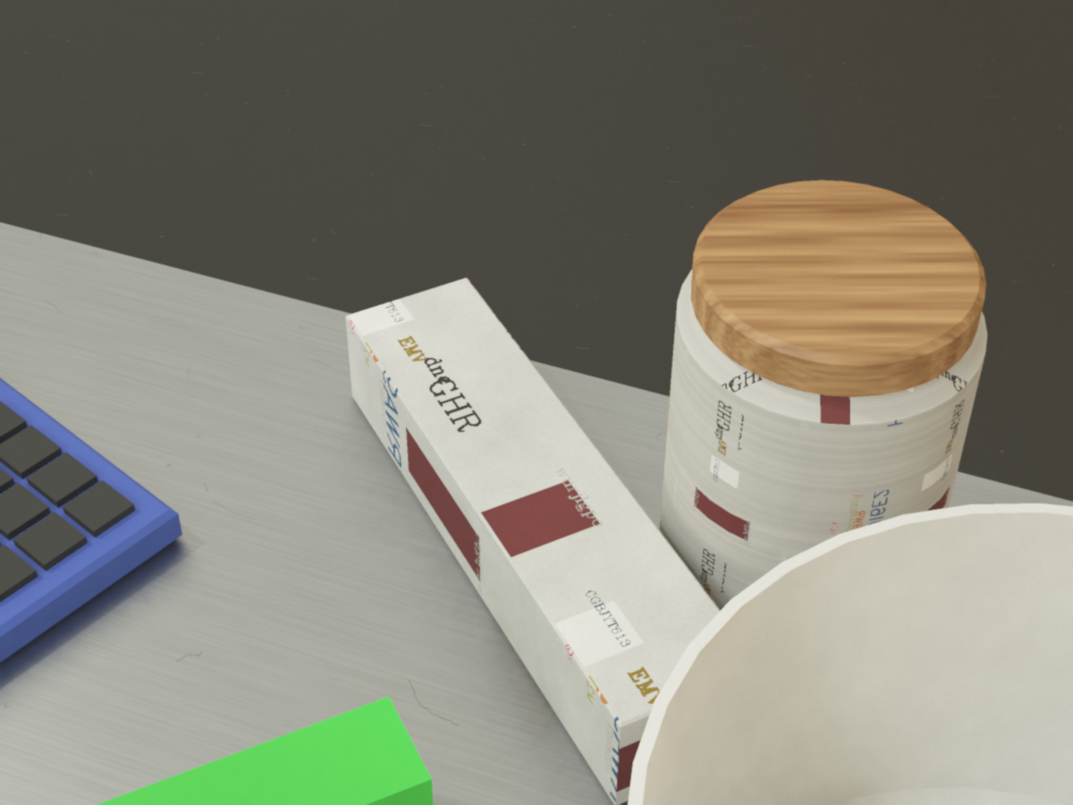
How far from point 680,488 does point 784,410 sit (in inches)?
2.45

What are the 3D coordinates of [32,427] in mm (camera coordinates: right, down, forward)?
(-168, 8, 600)

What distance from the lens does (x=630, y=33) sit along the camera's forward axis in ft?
8.10

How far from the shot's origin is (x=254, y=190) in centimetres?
220.1

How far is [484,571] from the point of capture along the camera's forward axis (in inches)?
21.91

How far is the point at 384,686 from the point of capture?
0.54 m

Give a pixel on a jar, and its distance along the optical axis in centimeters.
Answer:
[816, 375], 47.2 centimeters

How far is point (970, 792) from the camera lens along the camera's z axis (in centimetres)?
51.2

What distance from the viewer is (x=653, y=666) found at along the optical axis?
19.72 inches

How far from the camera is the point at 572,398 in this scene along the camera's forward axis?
63.7 centimetres

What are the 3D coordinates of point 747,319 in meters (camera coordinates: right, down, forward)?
(0.056, -0.022, 0.478)

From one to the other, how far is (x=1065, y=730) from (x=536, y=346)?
4.984 ft

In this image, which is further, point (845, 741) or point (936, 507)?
point (936, 507)

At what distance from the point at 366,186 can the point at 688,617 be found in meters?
1.74

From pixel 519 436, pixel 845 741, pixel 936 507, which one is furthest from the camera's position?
pixel 519 436

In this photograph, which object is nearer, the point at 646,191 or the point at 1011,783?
the point at 1011,783

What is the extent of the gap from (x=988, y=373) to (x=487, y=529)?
151.7 centimetres

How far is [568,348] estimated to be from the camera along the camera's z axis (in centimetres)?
199.3
